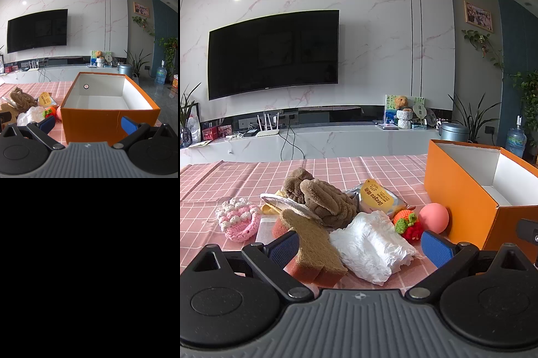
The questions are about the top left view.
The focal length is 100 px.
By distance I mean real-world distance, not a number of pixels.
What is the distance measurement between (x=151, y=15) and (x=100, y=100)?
8.405 feet

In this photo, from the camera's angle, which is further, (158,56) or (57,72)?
(158,56)

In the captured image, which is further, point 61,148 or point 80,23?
point 80,23

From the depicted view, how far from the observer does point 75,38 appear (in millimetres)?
1665

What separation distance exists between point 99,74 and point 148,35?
2186 mm

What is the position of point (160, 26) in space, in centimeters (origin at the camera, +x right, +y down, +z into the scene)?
(172.7, -154.0, 169.1)

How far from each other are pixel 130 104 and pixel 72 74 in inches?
54.47

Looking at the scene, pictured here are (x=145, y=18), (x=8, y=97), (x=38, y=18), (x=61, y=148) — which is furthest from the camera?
(x=145, y=18)

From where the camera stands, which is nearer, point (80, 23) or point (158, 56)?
point (80, 23)

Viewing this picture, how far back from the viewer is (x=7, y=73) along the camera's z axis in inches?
58.44

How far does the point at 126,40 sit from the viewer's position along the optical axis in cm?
179.6

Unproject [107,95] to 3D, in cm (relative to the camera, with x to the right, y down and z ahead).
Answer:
(8.8, 3.0, 48.8)

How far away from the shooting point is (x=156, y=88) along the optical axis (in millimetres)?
1751

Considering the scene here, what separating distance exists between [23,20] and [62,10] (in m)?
0.746

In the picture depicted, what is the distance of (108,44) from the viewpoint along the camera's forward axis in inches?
70.48

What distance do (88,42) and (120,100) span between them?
1.569m

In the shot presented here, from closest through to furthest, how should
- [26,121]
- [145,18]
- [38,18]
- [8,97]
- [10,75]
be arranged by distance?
1. [26,121]
2. [8,97]
3. [38,18]
4. [10,75]
5. [145,18]

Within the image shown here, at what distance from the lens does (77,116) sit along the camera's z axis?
7.38 inches

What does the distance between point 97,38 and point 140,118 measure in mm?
1830

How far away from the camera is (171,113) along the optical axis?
1015mm

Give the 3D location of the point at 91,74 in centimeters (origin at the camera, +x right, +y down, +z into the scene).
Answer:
(1.4, -6.5, 45.1)

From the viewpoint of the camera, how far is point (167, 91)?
166.0 centimetres

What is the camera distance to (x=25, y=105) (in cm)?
31.1
